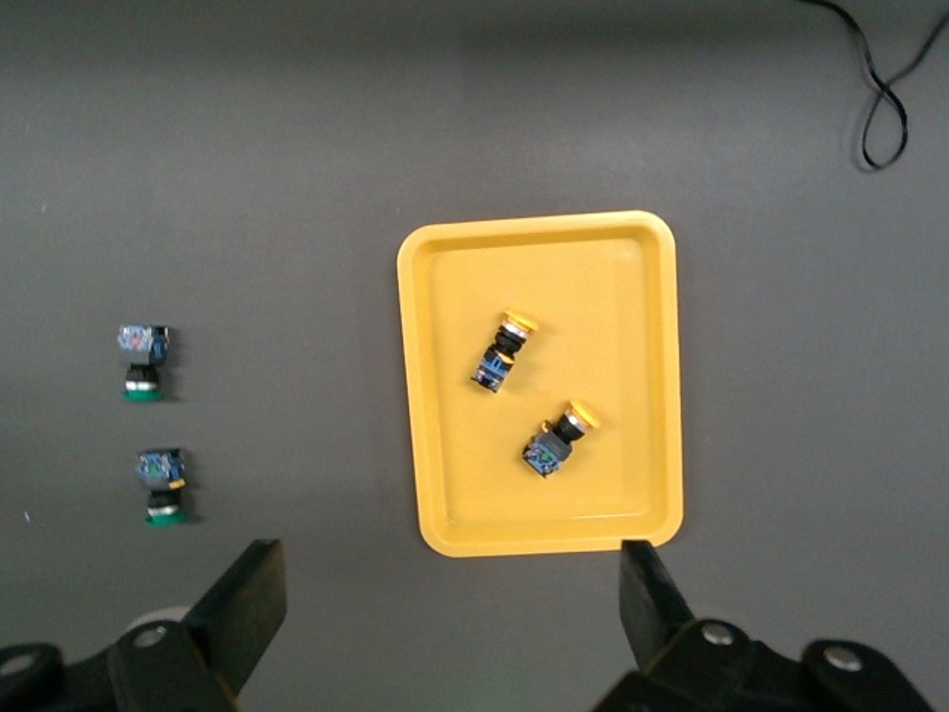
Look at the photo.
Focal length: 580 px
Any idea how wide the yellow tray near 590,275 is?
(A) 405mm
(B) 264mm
B

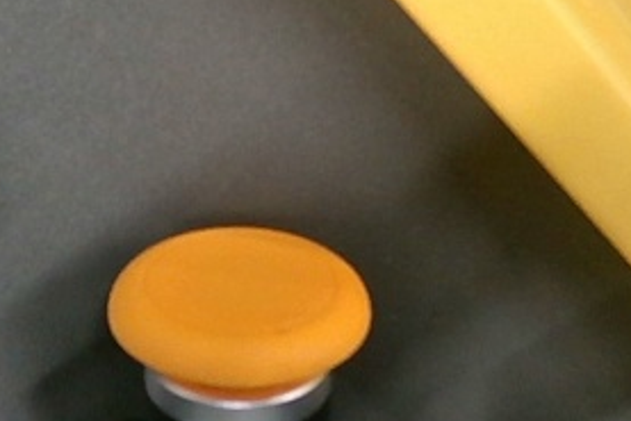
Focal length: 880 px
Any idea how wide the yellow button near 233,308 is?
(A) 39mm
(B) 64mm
A

